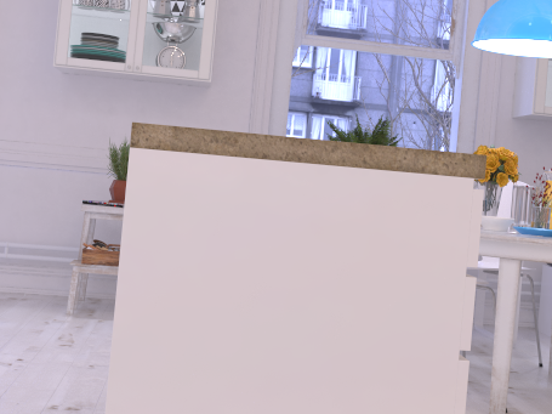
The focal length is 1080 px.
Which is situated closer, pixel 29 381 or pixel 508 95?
pixel 29 381

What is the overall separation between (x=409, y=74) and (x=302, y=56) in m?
0.98

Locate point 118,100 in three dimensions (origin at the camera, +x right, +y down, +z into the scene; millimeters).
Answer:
(-885, -605, 6157)

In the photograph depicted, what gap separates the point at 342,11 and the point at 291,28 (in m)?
0.36

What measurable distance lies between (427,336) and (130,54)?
13.3 ft

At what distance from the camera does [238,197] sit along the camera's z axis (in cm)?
196

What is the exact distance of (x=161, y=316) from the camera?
1955 mm

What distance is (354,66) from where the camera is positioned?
31.5 ft

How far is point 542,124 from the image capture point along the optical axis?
635 centimetres

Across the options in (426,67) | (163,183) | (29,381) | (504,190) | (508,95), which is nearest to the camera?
(163,183)

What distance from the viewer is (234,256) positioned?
1.96m

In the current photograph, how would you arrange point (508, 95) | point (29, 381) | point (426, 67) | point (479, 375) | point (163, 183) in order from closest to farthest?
point (163, 183), point (29, 381), point (479, 375), point (508, 95), point (426, 67)

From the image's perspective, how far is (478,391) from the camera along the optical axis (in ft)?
13.7

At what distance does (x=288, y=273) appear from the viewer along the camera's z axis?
1.97 m

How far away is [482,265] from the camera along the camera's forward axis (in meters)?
5.04

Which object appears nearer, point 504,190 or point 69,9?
point 504,190

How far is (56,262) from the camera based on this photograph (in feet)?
20.2

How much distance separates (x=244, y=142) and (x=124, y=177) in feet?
12.5

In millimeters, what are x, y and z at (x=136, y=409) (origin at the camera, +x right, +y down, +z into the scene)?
(-245, 358, 1959)

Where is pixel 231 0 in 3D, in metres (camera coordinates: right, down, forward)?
(-0.26, -1.19, 6.18)

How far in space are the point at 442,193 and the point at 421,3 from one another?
4625mm

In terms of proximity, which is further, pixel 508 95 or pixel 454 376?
pixel 508 95

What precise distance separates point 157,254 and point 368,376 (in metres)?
0.44
